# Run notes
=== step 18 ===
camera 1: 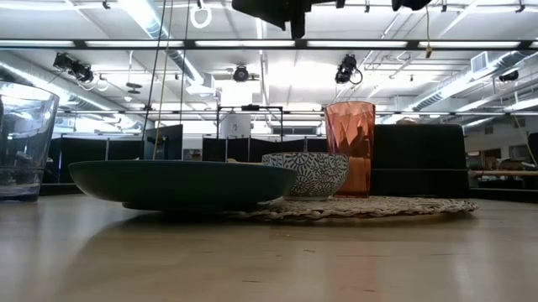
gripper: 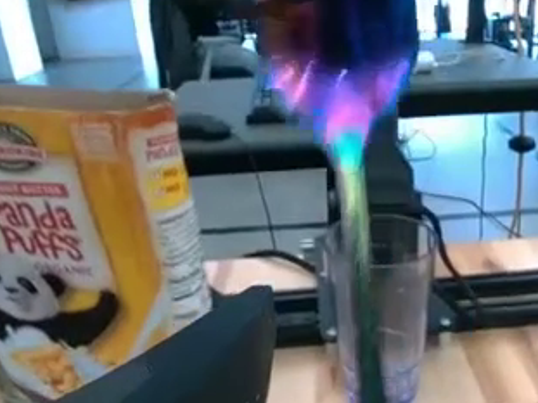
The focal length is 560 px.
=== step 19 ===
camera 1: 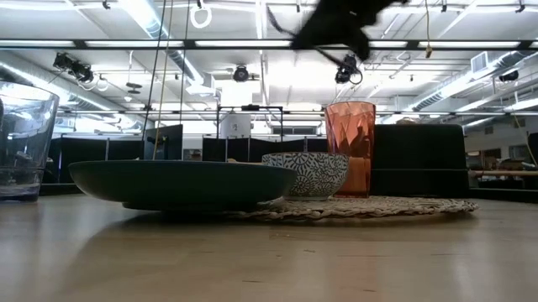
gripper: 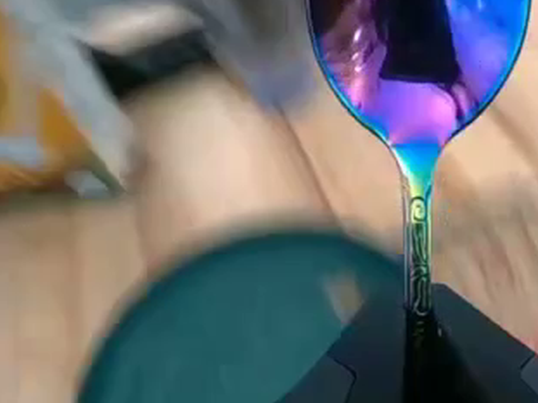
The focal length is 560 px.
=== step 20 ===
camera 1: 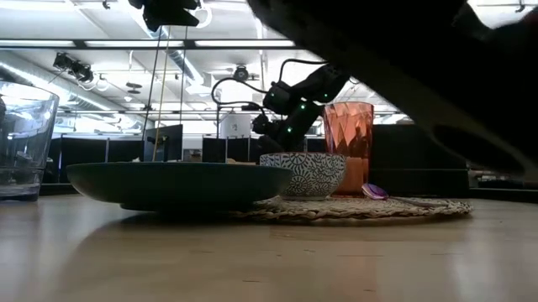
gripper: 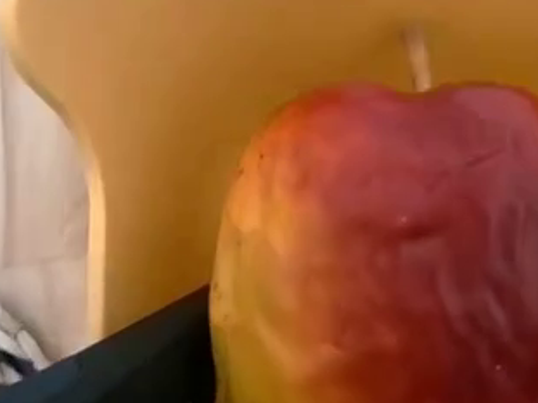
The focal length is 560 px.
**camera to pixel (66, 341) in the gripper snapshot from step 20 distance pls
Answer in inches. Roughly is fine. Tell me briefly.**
6 in, roughly.

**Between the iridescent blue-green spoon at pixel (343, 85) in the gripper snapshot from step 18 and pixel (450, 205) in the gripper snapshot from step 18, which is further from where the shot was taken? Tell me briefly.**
Pixel (450, 205) in the gripper snapshot from step 18 is farther.

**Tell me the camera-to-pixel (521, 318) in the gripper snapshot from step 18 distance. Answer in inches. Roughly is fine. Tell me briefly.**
Somewhere near 20 in.

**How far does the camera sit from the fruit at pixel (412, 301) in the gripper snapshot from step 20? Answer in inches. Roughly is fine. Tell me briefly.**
The depth is 3 in.

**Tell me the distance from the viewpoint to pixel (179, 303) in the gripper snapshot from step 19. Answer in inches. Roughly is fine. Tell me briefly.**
Close to 14 in.

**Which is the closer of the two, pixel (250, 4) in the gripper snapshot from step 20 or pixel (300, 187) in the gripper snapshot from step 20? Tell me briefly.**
It looks like pixel (300, 187) in the gripper snapshot from step 20 is nearer.

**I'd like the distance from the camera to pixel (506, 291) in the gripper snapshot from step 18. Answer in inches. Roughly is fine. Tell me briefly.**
I'd say 21 in.

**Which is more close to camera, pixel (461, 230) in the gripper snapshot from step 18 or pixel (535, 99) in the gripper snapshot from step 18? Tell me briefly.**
Pretty sure it's pixel (535, 99) in the gripper snapshot from step 18.

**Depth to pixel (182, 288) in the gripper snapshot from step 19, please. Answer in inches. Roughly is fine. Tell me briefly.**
14 in from the camera.

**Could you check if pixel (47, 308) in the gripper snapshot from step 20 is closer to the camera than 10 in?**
Yes.

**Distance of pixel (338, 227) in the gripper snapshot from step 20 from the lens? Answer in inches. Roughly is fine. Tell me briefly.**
About 3 in from the camera.

